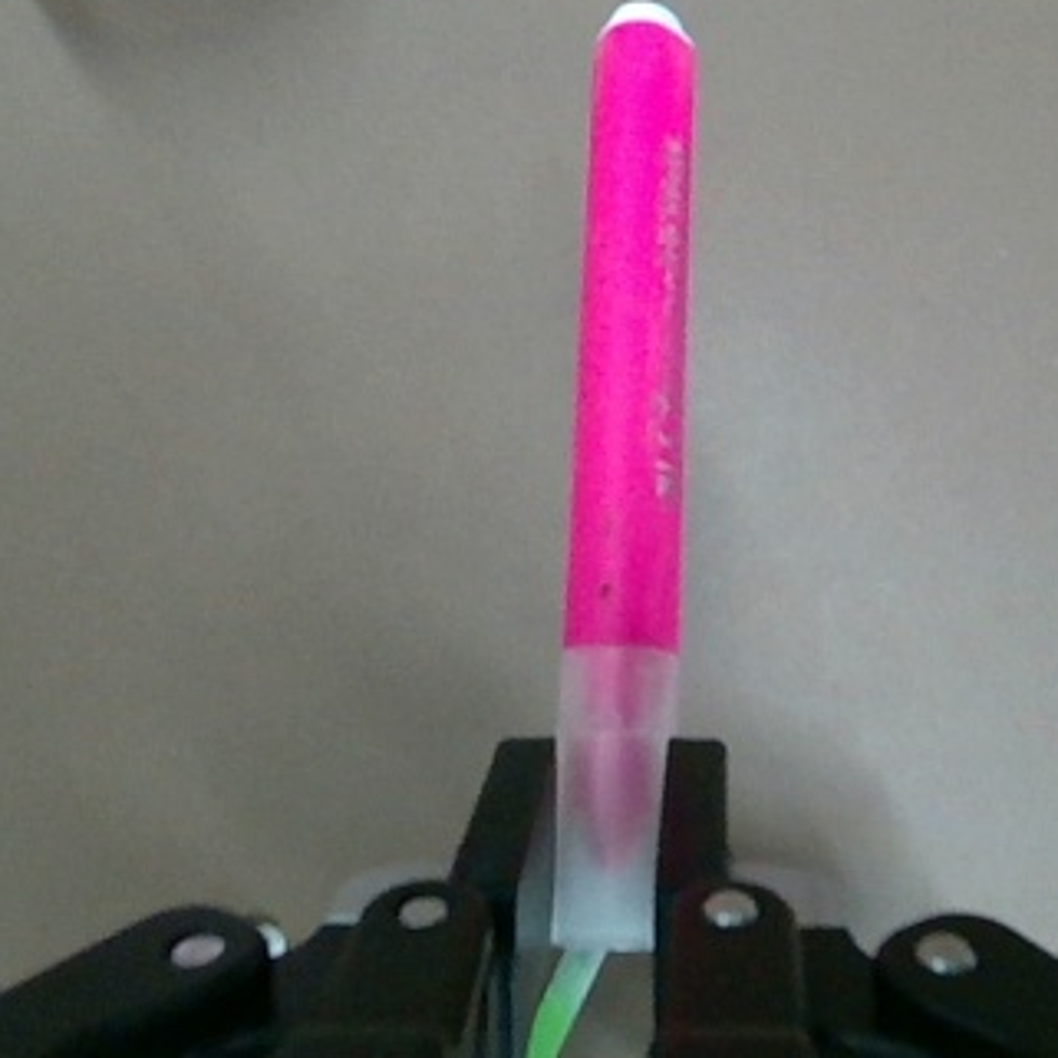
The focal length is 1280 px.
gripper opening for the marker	0.013 m
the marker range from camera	0.163 m
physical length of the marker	0.120 m
